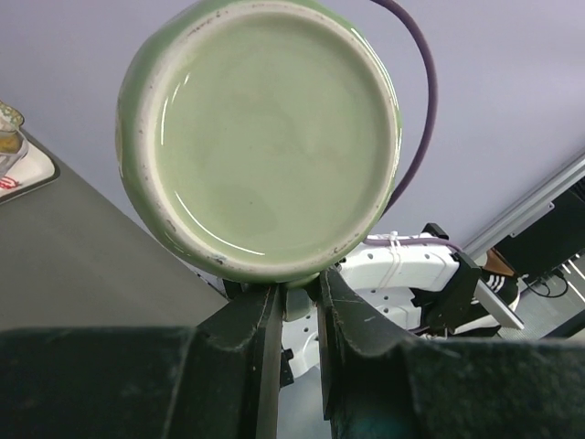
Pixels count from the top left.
What's the depth to point <164, 145>, in centimeters? Number only.
Answer: 9.7
What's the distance between point <164, 145> and point <111, 16>, in centimeters? Number only.
Answer: 70.0
What's the depth of point <111, 16> in this frame, in centimeters? Number only.
Answer: 63.1
Tell me the distance from the viewpoint to point <383, 337>. [centimeters] Number only.
Answer: 7.1
Tell me the distance between the camera and point <269, 147>. [centimeters] Number only.
Answer: 10.3
Is it point <199, 128> or point <21, 257> that's closer to the camera?
Answer: point <199, 128>
Point <21, 257> from point <269, 147>, distance, in centimeters? Number only.
Answer: 50.2
